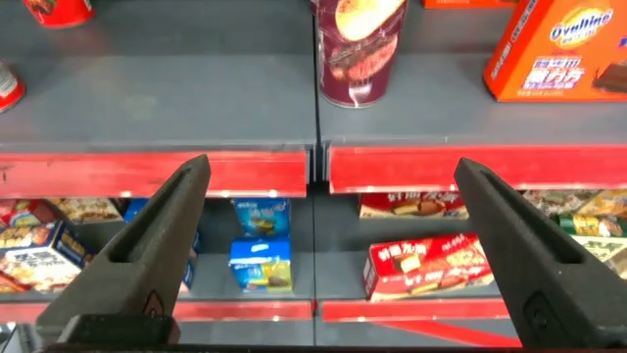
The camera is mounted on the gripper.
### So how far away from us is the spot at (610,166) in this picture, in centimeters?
About 26.6 centimeters.

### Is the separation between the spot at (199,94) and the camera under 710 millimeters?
yes

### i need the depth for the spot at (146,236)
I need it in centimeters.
8.7 centimeters or so.

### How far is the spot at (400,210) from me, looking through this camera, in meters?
It's 0.641 meters away.

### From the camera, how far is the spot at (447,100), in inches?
11.6 inches or so.

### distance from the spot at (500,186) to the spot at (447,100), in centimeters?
Straight line: 21.3 centimeters.

